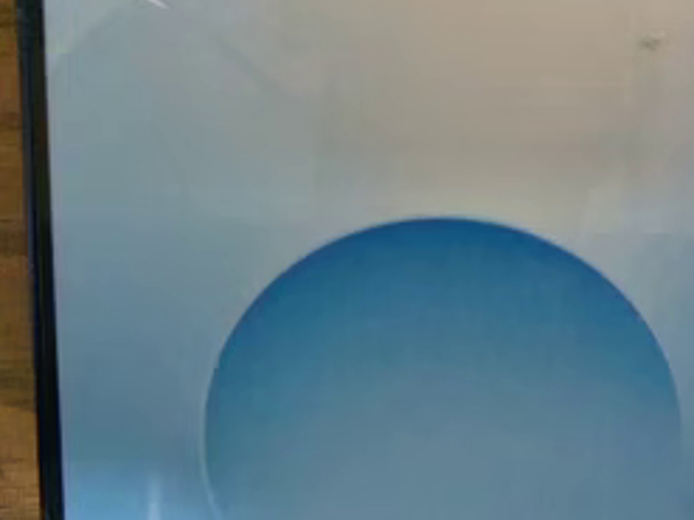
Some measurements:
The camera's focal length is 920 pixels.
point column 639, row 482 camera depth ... 8.3 cm
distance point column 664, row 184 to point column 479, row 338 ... 2.1 cm
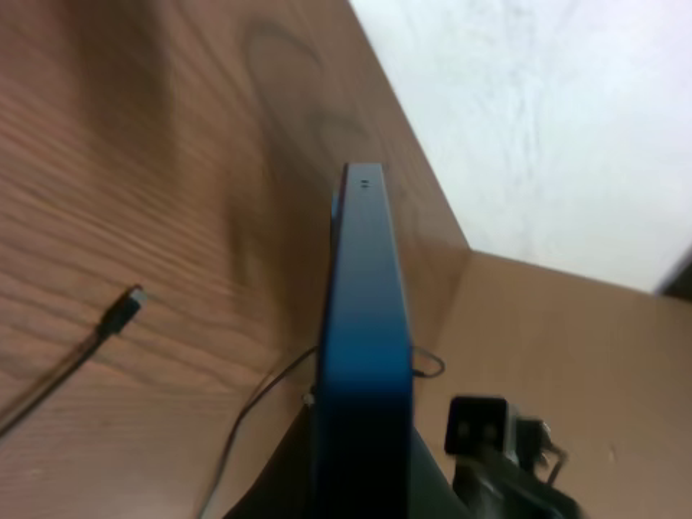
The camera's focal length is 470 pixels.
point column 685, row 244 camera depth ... 62.2 cm
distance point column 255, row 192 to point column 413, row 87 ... 23.8 cm
